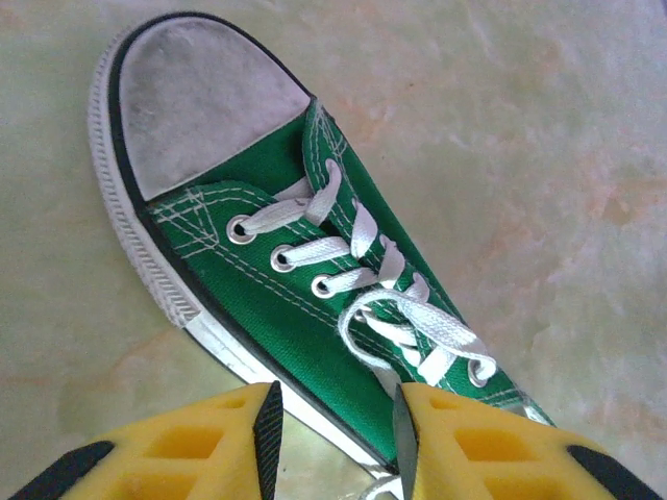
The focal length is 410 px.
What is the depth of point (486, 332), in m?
0.221
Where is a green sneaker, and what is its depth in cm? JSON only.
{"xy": [255, 226], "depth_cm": 12.7}
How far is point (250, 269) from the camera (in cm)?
13.2
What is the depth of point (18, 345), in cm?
12.1
